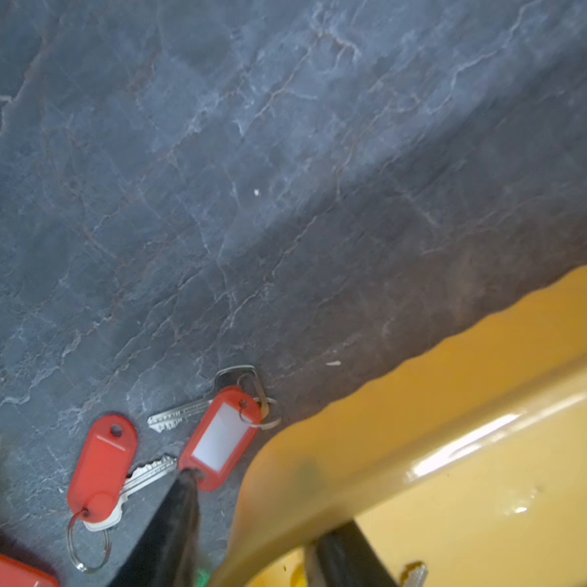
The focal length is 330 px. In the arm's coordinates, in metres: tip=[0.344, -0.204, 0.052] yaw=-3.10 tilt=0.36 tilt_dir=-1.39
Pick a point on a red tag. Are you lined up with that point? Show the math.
Red tag: pixel (107, 453)
Spot straight below the gripper: (255, 413)
Error right in the image ~ -0.065 m
Error up in the image ~ -0.019 m
Image right, in the arm's axes = (cos(yaw), sin(yaw)) = (cos(-3.10), sin(-3.10)) = (-0.999, -0.042)
Image up, in the arm's axes = (-sin(yaw), cos(yaw)) = (0.042, -0.999)
Move = error right * image right + error up * image up = -0.065 * (-0.999, -0.042) + (-0.019) * (0.042, -0.999) = (0.064, 0.022) m
Goal = tip + move = (0.344, -0.204) + (0.064, 0.022) = (0.408, -0.182) m
Length of the move = sqrt(0.064**2 + 0.022**2) = 0.068 m
Lined up (within 0.02 m)? 0.068 >= 0.02, so no
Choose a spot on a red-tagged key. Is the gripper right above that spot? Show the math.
Red-tagged key: pixel (221, 439)
Spot straight below the gripper: (255, 413)
Error right in the image ~ -0.014 m
Error up in the image ~ -0.011 m
Image right, in the arm's axes = (cos(yaw), sin(yaw)) = (cos(-3.10), sin(-3.10)) = (-0.999, -0.042)
Image up, in the arm's axes = (-sin(yaw), cos(yaw)) = (0.042, -0.999)
Move = error right * image right + error up * image up = -0.014 * (-0.999, -0.042) + (-0.011) * (0.042, -0.999) = (0.014, 0.012) m
Goal = tip + move = (0.344, -0.204) + (0.014, 0.012) = (0.358, -0.192) m
Length of the move = sqrt(0.014**2 + 0.012**2) = 0.018 m
Lined up (within 0.02 m)? 0.018 < 0.02, so yes
